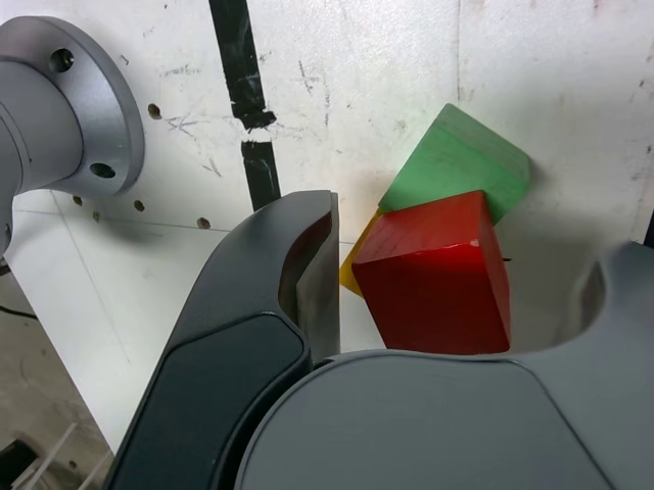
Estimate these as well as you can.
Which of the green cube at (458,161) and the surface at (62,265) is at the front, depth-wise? the green cube at (458,161)
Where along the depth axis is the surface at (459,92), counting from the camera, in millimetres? about 160 mm
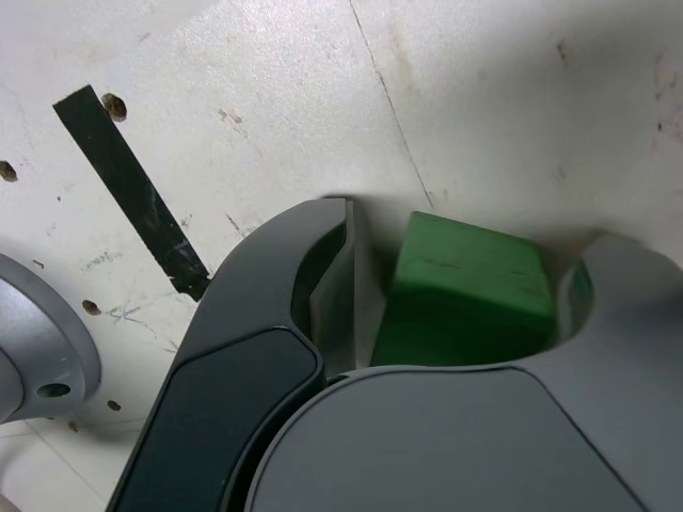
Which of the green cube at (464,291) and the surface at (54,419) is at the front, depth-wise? the green cube at (464,291)
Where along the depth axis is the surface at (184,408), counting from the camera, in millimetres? about 65 mm
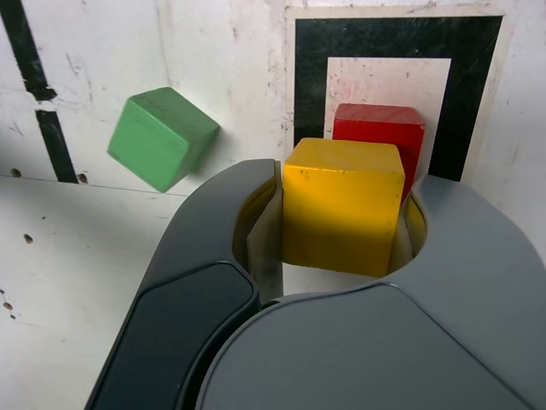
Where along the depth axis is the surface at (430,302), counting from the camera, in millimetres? about 61 mm
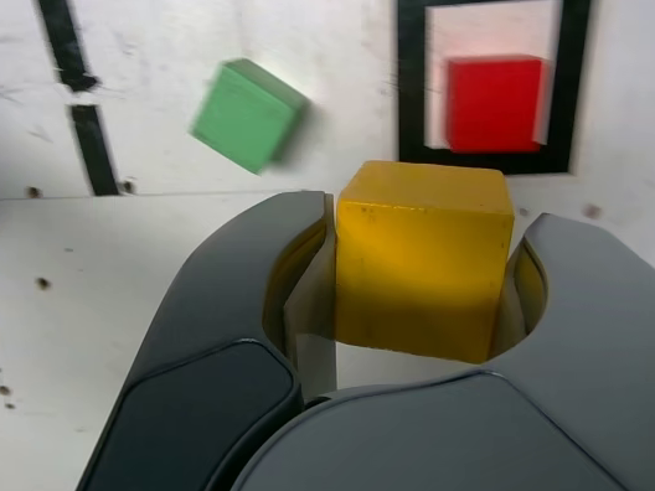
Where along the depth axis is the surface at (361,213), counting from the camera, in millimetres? about 102 mm
